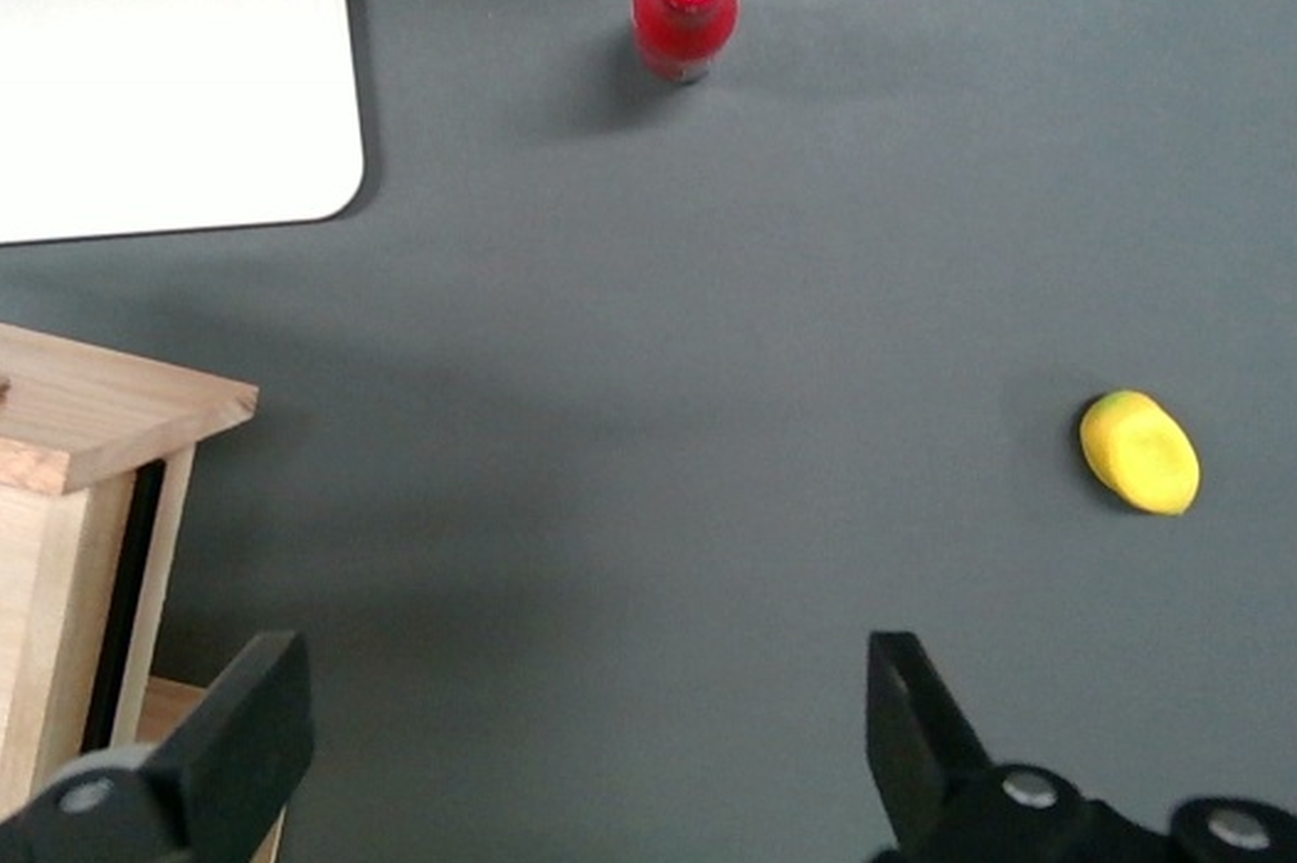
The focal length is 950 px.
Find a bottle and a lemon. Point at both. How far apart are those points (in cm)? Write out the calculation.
Bottle: at (684, 11), depth ~ 41.6 cm
Lemon: at (1140, 449), depth ~ 57.6 cm
Difference in the image plane ~ 35.7 cm
Depth difference = 57.6 - 41.6 = 16.0 cm
Total distance = sqrt(difference in the image plane**2 + depth difference**2) = sqrt(35.7**2 + 16.0**2) = 39.1 cm
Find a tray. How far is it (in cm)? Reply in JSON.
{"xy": [87, 3], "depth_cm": 57.6}
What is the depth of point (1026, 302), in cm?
60.7
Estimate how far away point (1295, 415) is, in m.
0.62
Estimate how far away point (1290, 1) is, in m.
0.58
